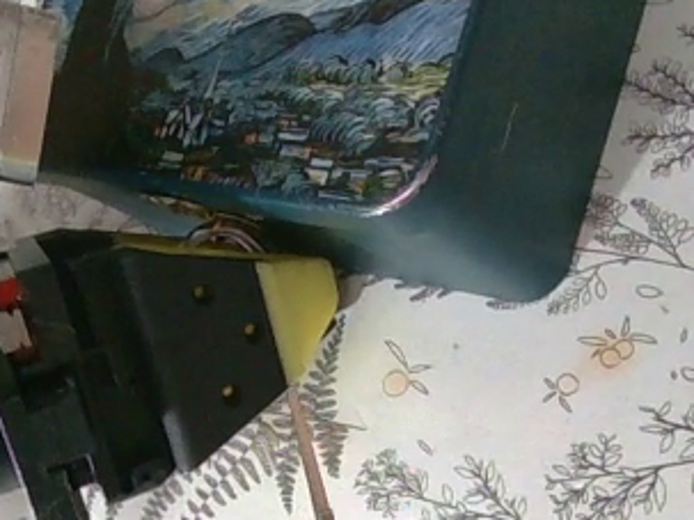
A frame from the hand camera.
Operator: In this picture, how far from the camera is pixel (x=626, y=140)? Round it.
Robot: 24 centimeters
Operator: What's the z-distance of pixel (x=166, y=420) from the camera? Round it.
Robot: 22 centimeters
Operator: What depth does the camera see pixel (x=69, y=351) at? Round it.
Robot: 20 centimeters
Operator: distance camera pixel (x=688, y=172)
Round it.
Robot: 23 centimeters
Operator: What's the distance to pixel (x=573, y=369) from the camera position? Round it.
Robot: 23 centimeters
